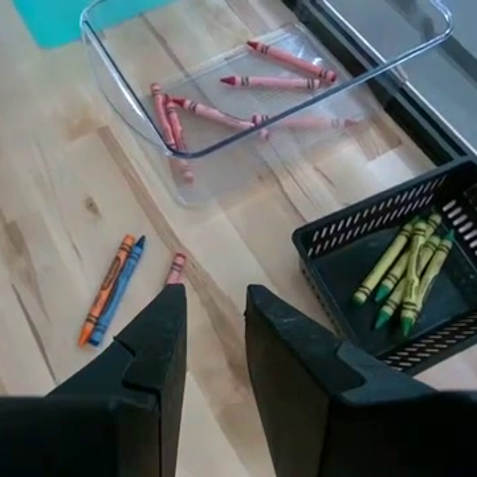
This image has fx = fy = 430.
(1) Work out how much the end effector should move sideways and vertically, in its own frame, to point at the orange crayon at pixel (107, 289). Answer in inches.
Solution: left 2.6 in / down 3.9 in
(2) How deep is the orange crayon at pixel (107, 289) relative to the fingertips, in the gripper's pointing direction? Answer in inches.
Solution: 7.7 in
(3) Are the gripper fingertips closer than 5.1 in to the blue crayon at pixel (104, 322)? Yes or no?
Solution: no
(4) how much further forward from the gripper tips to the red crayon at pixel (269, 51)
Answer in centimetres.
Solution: 35.5 cm
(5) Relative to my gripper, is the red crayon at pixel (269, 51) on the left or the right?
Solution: right
